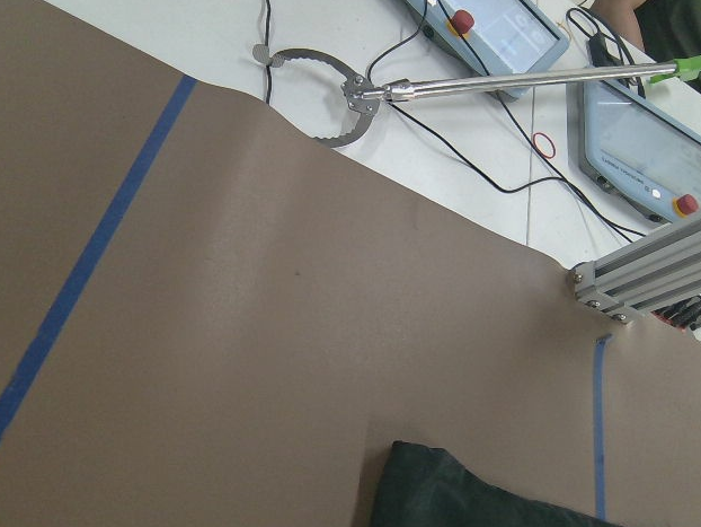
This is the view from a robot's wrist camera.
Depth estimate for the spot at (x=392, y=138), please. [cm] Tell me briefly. Maybe 61.1 cm.
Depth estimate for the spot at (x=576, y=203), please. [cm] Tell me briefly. Maybe 72.0 cm.
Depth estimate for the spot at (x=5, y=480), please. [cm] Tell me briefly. Maybe 24.5 cm.
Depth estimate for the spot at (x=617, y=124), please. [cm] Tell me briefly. Maybe 80.1 cm.
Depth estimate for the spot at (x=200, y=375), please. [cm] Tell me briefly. Maybe 30.5 cm.
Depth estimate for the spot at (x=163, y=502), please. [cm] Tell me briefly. Maybe 27.1 cm.
